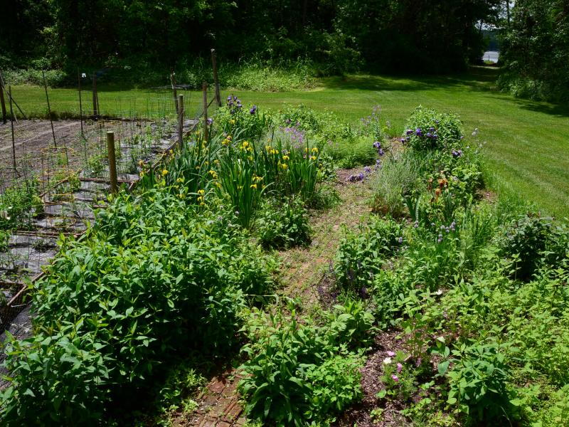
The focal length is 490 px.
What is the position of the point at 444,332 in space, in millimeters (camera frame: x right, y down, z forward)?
(1090, 813, 3358)

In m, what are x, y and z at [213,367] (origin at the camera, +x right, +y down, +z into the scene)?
(-0.50, 1.07, 3.45)

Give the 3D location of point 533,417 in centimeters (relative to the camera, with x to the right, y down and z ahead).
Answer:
(137, 112, 269)

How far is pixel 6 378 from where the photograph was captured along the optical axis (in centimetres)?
250

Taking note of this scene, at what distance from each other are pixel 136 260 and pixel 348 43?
775 inches

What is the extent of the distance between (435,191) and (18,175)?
5396 millimetres

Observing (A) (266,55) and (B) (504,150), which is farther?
(A) (266,55)

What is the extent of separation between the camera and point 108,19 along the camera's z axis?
1860 centimetres

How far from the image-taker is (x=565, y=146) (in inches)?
365

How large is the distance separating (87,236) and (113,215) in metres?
0.32

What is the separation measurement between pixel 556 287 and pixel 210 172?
3.47m

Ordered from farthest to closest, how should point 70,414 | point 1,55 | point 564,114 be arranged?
1. point 1,55
2. point 564,114
3. point 70,414

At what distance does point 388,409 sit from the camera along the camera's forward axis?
2.94 metres

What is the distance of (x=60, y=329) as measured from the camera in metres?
2.72

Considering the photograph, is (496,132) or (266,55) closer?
(496,132)

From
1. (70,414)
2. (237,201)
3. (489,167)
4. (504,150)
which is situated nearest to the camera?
(70,414)

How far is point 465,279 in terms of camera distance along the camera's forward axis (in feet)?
13.8

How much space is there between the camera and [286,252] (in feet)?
16.3

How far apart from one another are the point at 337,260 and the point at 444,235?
1079 mm

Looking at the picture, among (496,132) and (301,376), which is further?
(496,132)

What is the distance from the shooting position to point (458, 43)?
76.3 feet

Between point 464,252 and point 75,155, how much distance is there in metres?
5.91

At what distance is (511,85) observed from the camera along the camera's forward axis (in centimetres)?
1625
